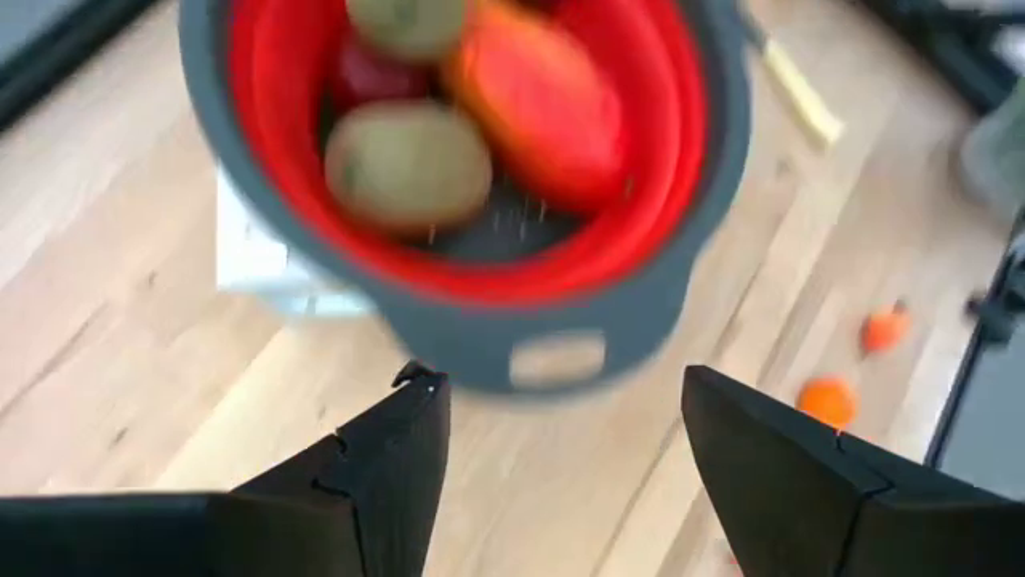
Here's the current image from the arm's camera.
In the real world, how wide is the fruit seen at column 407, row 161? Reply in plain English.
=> Around 6.2 centimetres across.
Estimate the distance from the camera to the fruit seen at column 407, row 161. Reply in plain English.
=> 18.0 centimetres.
